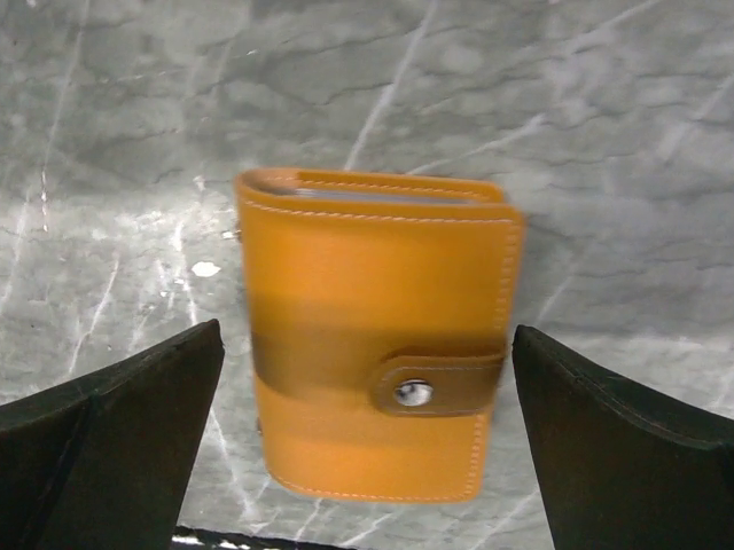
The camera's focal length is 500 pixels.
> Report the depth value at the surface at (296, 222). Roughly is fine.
0.12 metres
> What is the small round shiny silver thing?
It is a metal snap button on a strap.
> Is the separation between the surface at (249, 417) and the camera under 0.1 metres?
No
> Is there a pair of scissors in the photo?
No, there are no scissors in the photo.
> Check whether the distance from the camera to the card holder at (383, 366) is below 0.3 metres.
Yes
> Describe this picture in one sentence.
An orange leather-look wallet or small notebook cover with a snap strap sits on a grey marbled surface between two dark gripper fingers.
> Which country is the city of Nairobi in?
Nairobi is in Kenya.
